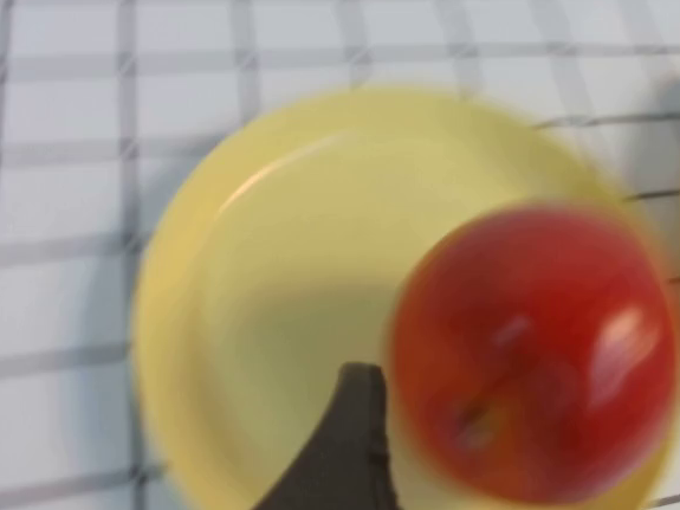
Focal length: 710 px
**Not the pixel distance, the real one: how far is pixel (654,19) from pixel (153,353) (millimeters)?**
It comes to 291 millimeters.

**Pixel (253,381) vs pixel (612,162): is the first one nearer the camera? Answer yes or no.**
yes

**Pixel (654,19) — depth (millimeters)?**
Approximately 360 millimeters.

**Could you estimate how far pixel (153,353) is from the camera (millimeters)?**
Pixel (153,353) sits about 234 millimeters away.

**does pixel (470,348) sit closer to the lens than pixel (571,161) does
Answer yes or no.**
yes

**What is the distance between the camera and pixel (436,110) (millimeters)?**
I'd say 296 millimeters.

